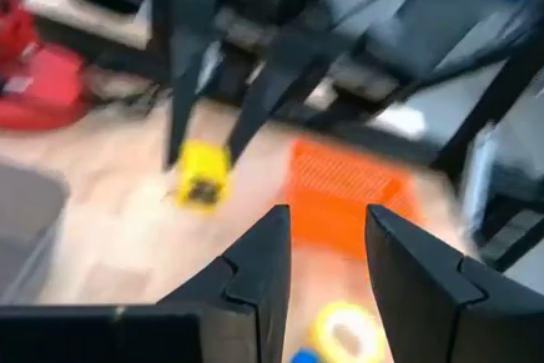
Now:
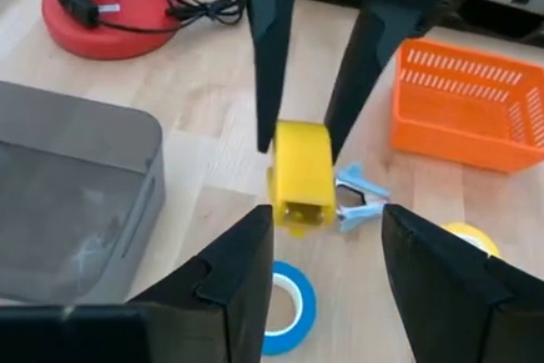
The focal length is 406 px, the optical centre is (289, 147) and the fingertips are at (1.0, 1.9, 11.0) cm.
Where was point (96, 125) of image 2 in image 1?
out of view
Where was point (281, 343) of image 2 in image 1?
out of view
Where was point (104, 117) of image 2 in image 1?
out of view
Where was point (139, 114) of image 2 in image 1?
[42, 177]
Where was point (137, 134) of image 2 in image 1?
[37, 198]
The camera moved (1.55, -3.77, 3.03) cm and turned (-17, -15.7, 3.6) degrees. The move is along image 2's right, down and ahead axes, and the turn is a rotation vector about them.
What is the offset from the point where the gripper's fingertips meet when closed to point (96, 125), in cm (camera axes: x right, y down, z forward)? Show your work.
In image 1: out of view, so can't triangulate
Depth: about 30.8 cm
Right of the camera = (x - centre x) * depth / focal length = (96 - 289) * 30.8 / 406 = -14.6 cm
Down from the camera = (y - centre y) * depth / focal length = (125 - 147) * 30.8 / 406 = -1.7 cm
From the fingertips = (right, down, depth) - fingertips = (-14.6, -1.7, 30.8) - (1.0, 1.9, 11.0) = (-15.6, -3.6, 19.8) cm
Between the fingers? no
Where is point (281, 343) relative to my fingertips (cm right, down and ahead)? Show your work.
In image 1: out of view, so can't triangulate
Depth: about 26.9 cm
Right of the camera = (x - centre x) * depth / focal length = (281 - 289) * 26.9 / 406 = -0.5 cm
Down from the camera = (y - centre y) * depth / focal length = (343 - 147) * 26.9 / 406 = 13.0 cm
From the fingertips = (right, down, depth) - fingertips = (-0.5, 13.0, 26.9) - (1.0, 1.9, 11.0) = (-1.5, 11.1, 15.9) cm
Between the fingers? no
